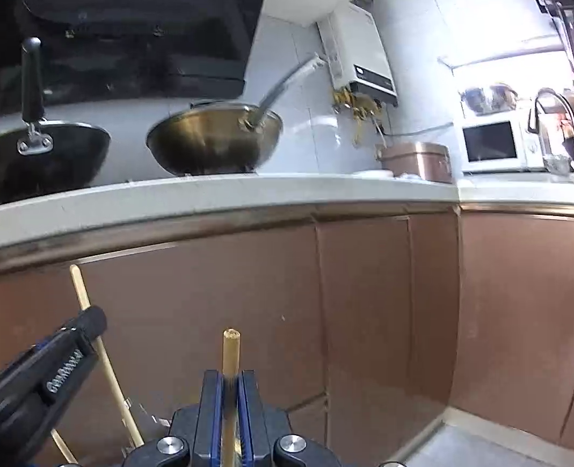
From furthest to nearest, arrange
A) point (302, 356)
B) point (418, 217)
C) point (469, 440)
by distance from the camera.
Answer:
1. point (469, 440)
2. point (418, 217)
3. point (302, 356)

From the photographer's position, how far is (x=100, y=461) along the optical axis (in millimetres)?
307

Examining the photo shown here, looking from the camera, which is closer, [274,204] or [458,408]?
[274,204]

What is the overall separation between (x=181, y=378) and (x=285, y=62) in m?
1.30

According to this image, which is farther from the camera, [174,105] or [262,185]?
[174,105]

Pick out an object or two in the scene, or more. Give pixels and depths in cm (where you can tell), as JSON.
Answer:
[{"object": "brass wok", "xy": [215, 139], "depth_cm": 66.2}, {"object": "white countertop", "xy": [180, 195], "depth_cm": 39.8}, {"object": "black pan", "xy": [40, 158], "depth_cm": 44.3}, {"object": "microwave", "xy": [494, 144]}]

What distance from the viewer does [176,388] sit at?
385 millimetres

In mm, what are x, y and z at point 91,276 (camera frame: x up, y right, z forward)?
(-43, -224, 331)

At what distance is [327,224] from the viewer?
56.0 centimetres

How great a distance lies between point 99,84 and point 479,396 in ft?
4.91

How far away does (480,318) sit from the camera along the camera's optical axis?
860 mm

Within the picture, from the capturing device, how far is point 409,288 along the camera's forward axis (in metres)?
0.72

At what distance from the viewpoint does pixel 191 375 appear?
0.40 metres

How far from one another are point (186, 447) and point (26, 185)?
62.0 centimetres

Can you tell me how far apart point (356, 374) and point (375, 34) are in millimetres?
1582

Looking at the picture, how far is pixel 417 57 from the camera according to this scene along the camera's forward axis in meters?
1.44

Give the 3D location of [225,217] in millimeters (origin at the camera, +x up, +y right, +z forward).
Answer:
(22, -82, 443)

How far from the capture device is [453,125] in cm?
136.4
